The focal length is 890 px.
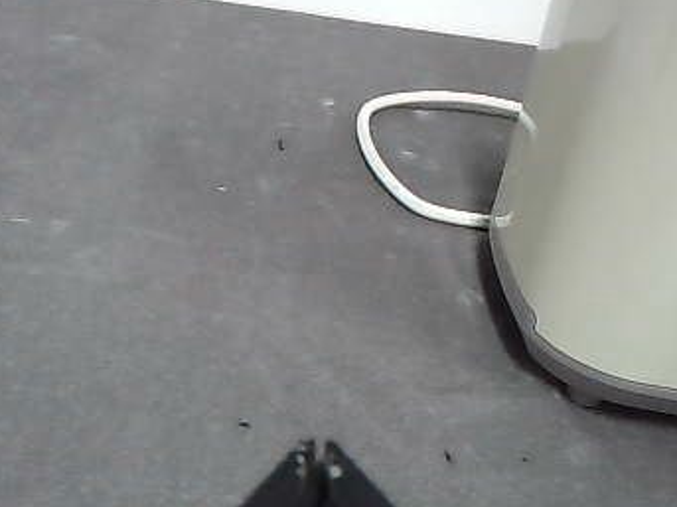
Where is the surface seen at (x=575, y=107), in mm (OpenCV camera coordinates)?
(83, -51, 319)

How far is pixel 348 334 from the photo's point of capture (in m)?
0.36

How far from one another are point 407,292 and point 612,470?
122 mm

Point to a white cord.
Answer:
[393,184]

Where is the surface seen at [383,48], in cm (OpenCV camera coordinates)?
(3.5, -15.7, 69.5)

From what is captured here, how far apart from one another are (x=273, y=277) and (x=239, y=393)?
82mm

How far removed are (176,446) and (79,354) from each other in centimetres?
6.1

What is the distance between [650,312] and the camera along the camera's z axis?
12.14 inches

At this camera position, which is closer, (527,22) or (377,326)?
(377,326)

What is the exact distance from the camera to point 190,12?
70.7cm

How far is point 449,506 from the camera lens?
0.950ft

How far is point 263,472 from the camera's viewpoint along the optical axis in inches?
11.45

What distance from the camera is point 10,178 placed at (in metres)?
0.44

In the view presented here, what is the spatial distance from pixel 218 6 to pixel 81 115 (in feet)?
0.82

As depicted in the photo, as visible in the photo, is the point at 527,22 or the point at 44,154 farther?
the point at 527,22

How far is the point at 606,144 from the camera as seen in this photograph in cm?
30.1

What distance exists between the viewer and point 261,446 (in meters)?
0.30

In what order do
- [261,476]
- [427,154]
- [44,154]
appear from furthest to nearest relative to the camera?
1. [427,154]
2. [44,154]
3. [261,476]
